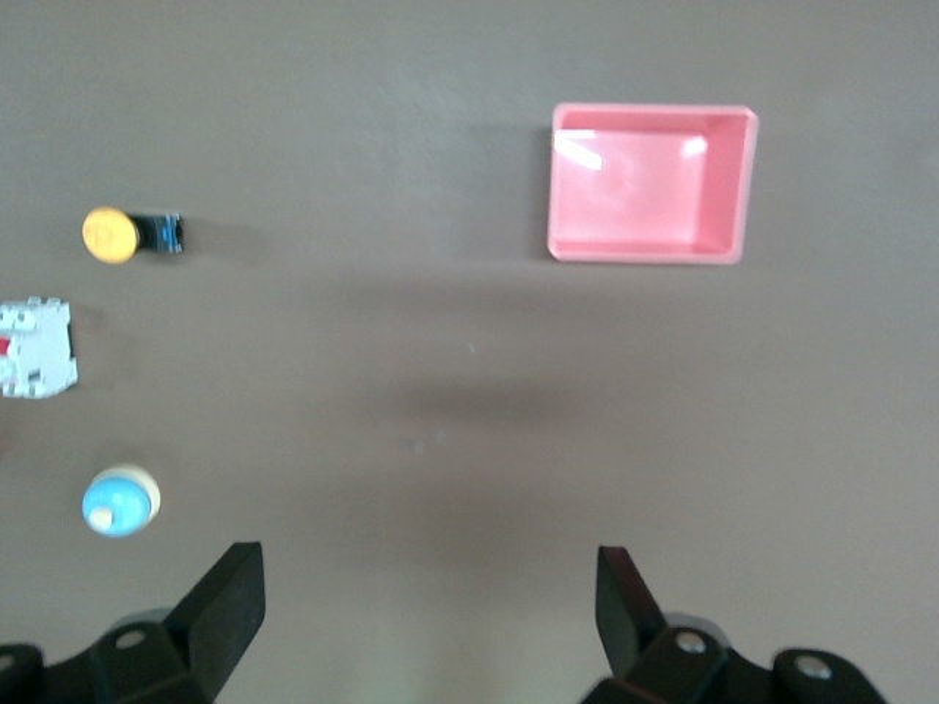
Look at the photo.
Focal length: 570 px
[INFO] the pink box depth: 19 in.
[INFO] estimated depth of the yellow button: 16 in.
